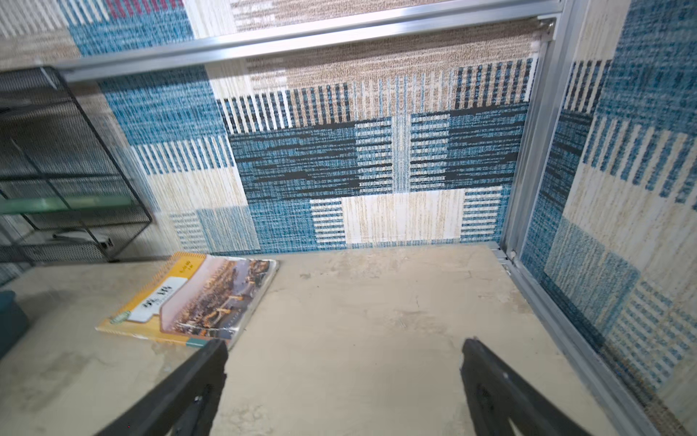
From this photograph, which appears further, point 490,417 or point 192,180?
point 192,180

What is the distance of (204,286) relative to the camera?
47.8cm

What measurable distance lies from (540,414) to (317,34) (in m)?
0.452

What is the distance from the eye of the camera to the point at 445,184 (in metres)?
0.502

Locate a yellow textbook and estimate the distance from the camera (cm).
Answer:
(188,302), 44.6 cm

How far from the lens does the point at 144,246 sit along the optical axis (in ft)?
2.024

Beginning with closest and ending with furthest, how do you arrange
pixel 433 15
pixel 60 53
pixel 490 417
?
pixel 490 417 → pixel 433 15 → pixel 60 53

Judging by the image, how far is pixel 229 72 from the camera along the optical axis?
1.431ft

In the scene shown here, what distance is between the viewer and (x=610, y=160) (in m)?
0.315

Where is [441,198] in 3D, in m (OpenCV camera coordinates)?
(0.204, -0.035, 0.516)

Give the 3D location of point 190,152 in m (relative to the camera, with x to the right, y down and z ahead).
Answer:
(-0.319, -0.122, 0.508)

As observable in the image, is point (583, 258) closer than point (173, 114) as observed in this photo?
Yes

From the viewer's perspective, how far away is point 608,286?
32.9cm

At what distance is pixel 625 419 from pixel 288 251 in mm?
565

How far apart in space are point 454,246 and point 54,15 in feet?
2.671

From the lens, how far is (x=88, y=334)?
1.405ft

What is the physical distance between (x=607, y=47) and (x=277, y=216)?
58.2 cm

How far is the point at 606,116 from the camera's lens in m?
0.315
